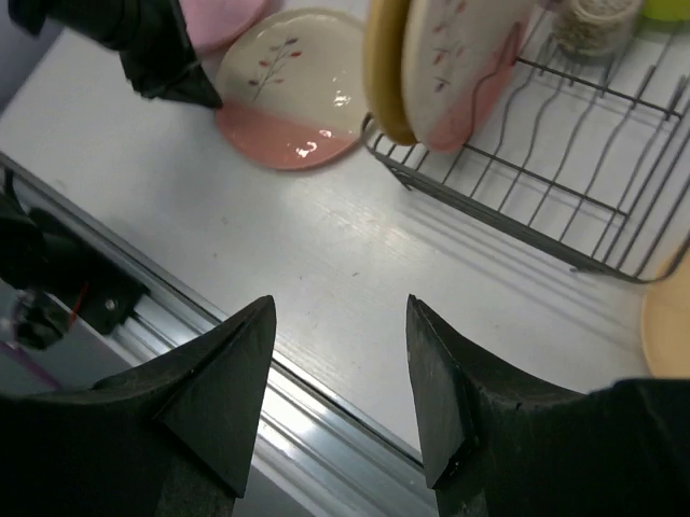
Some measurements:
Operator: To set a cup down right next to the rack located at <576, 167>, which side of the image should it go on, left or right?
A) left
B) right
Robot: B)
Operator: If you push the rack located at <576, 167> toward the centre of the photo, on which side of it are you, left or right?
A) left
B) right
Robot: B)
